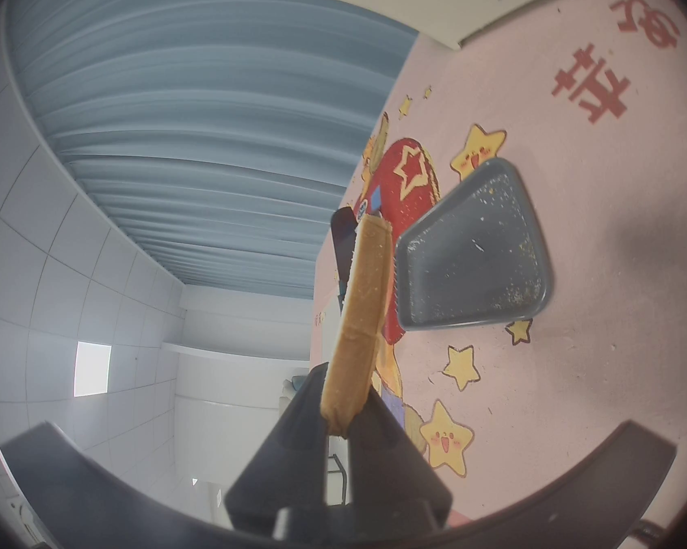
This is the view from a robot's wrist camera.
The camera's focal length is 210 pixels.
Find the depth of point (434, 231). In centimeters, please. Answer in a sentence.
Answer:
The distance from the camera to point (434, 231) is 18.8 centimeters.
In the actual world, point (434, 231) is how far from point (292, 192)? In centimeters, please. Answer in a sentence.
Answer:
The actual distance between point (434, 231) and point (292, 192) is close to 121.4 centimeters.
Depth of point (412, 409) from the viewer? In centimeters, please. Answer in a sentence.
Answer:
The z-distance from the camera to point (412, 409) is 19.1 centimeters.
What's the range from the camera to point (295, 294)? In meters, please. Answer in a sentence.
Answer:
From the viewpoint of this photo, point (295, 294) is 3.561 meters away.
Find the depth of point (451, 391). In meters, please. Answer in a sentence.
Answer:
The camera sees point (451, 391) at a depth of 0.148 meters.
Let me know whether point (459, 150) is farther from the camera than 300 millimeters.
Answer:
no
